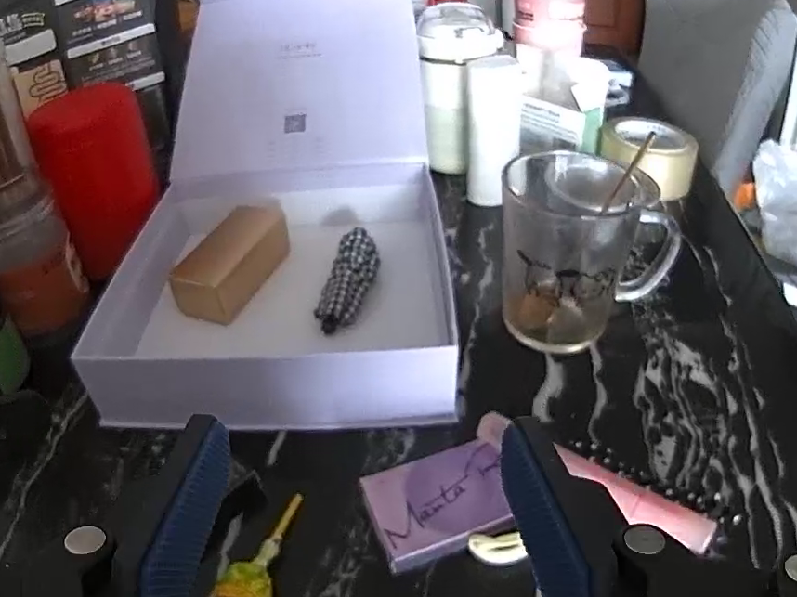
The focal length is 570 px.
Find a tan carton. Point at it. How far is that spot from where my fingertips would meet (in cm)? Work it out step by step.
Where the fingertips would meet: pixel (369, 432), depth ≈ 12.9 cm
Tan carton: pixel (231, 266), depth ≈ 39.3 cm
Ahead = object depth - fingertip depth = 39.3 - 12.9 = 26.4 cm
Right of the fingertips ≈ -9.4 cm
Down from the fingertips ≈ -4.3 cm
Distance = √(ahead² + right² + down²) = √(26.4² + (-9.4)² + (-4.3)²) = 28.4 cm
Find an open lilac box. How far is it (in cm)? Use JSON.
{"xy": [276, 384], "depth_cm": 30.3}
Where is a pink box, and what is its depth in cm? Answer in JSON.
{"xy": [647, 500], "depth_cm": 22.3}
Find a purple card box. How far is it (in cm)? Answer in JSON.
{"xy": [443, 500], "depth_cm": 26.0}
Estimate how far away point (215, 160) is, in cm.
47.5
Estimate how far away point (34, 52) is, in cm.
43.7
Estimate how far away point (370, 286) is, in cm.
42.4
